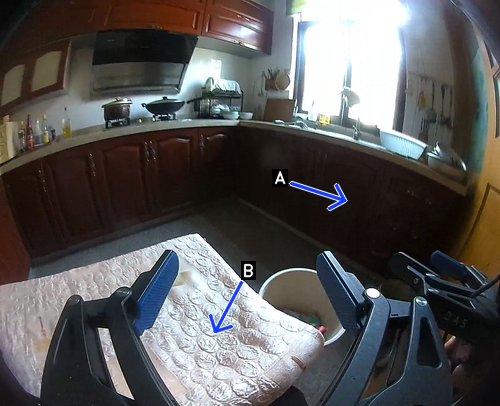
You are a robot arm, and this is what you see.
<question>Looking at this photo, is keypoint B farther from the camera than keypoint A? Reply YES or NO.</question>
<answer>NO.</answer>
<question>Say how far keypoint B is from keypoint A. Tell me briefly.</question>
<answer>~109 centimeters</answer>
